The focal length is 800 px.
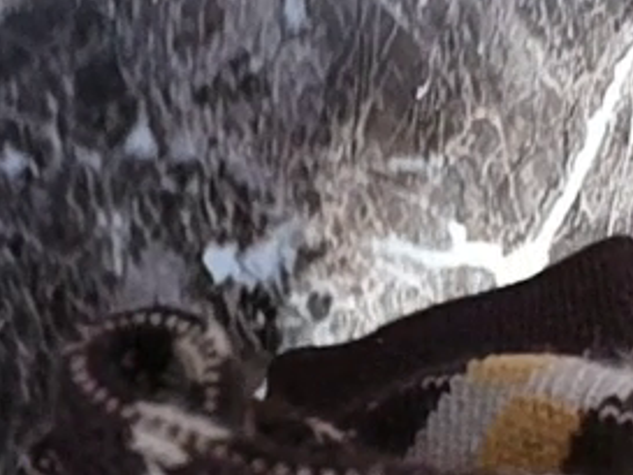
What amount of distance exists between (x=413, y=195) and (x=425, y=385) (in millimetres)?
74

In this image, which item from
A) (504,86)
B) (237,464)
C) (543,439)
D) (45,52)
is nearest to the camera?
(237,464)

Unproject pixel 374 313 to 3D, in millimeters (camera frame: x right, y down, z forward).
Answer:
(11, 15, 154)

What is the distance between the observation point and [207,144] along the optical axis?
0.426 feet

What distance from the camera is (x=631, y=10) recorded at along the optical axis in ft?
0.63

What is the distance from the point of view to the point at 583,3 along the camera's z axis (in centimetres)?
18.0

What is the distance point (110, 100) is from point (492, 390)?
7.4 cm

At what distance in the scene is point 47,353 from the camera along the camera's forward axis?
119 mm

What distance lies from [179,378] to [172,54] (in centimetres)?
7.6

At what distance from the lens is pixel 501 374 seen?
0.08m

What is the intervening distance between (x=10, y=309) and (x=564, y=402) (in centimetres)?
8.2

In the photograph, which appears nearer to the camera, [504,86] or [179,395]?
[179,395]

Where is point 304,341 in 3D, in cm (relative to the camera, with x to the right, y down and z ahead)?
(-0.2, 1.9, 14.6)

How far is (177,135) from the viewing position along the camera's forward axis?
12.7 cm

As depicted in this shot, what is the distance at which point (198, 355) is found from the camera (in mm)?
64

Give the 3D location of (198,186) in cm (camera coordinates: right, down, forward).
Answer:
(-1.9, -0.8, 13.0)

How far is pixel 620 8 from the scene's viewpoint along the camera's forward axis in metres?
0.19

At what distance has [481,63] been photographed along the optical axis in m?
0.16

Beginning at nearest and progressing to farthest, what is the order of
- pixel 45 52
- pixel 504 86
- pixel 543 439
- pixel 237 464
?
pixel 237 464 → pixel 543 439 → pixel 45 52 → pixel 504 86
